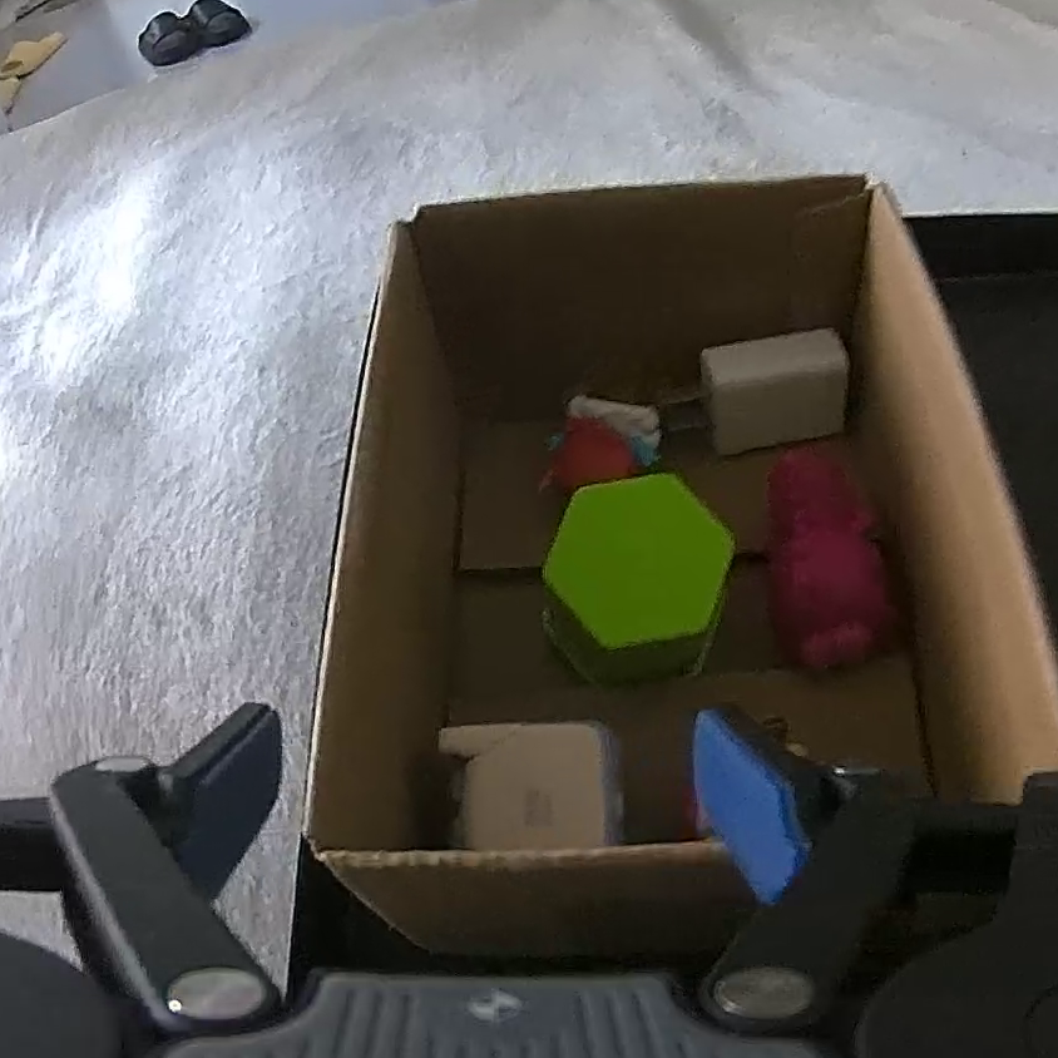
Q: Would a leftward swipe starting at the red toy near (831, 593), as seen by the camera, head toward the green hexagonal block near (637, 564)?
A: yes
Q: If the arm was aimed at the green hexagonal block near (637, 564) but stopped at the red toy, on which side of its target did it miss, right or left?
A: right
